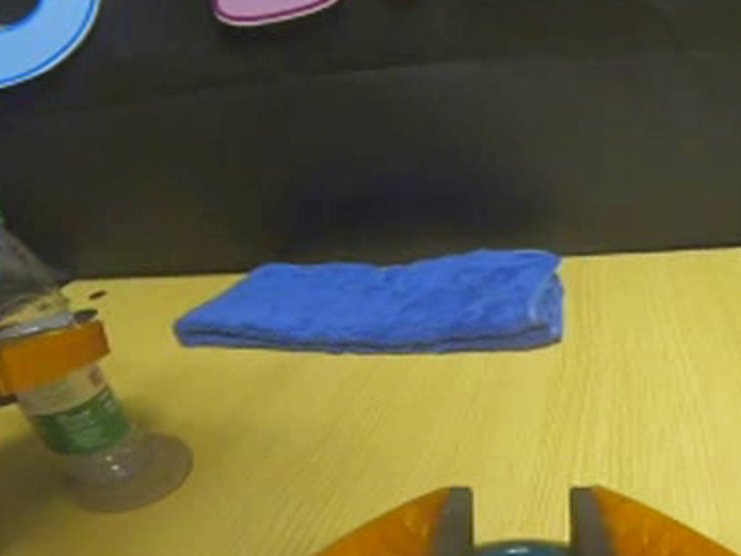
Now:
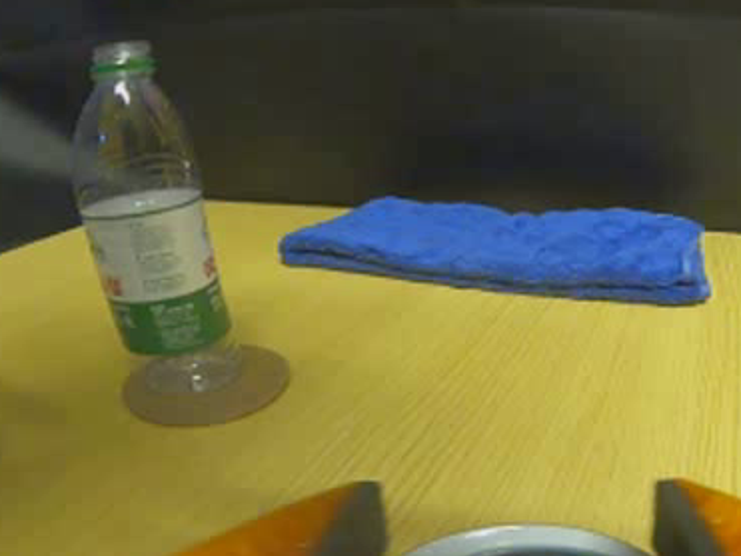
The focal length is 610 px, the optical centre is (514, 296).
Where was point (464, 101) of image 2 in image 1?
[312, 168]
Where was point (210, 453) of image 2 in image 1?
[140, 540]
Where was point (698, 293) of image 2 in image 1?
[549, 335]
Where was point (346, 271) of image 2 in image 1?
[235, 347]
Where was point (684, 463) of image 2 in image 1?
[511, 514]
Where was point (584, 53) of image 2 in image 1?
[410, 109]
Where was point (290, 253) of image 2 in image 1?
[185, 334]
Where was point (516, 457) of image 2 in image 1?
hidden
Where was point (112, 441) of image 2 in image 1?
[59, 529]
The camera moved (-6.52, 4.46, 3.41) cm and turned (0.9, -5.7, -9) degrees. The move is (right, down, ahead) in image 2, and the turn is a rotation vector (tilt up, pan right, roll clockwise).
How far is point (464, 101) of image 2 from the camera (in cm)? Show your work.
In image 1: (312, 168)
Lens distortion: too large to triangulate
Depth ≈ 49.4 cm
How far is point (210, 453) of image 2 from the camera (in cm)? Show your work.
In image 1: (140, 540)
Lens distortion: too large to triangulate
Depth ≈ 24.0 cm
